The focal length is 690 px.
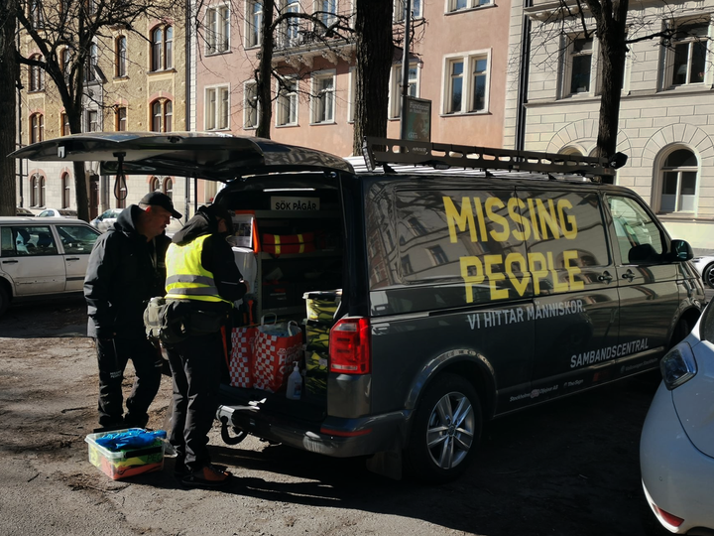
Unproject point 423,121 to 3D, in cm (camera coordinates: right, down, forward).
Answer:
(107, -234, 1110)

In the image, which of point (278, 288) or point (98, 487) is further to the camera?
point (278, 288)

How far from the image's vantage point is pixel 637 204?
252 inches

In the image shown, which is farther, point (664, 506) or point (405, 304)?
point (405, 304)

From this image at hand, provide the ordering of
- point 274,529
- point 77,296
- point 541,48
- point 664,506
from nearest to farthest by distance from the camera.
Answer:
point 664,506 → point 274,529 → point 77,296 → point 541,48

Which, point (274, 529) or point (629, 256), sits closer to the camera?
point (274, 529)

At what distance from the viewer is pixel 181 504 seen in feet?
13.8

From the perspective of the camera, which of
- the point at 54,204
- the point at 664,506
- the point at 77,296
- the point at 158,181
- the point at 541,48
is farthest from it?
the point at 54,204

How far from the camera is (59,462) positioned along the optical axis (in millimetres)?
4832

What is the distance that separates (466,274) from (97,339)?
8.98ft

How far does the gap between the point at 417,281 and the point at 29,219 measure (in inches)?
345

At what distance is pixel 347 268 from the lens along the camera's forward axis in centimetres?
415

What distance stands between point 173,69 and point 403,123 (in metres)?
26.7

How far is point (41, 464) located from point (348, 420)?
230 cm

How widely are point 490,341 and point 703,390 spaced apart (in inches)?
63.8

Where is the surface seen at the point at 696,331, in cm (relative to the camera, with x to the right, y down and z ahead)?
(193, 36, 396)

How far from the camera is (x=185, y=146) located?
14.4 feet

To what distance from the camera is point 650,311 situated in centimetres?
616

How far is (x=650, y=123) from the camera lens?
2081cm

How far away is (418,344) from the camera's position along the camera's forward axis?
426 centimetres

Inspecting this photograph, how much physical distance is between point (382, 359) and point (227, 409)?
4.02 feet

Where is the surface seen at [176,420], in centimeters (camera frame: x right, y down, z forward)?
(-121, 102, 465)

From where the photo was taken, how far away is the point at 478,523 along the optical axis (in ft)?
13.3
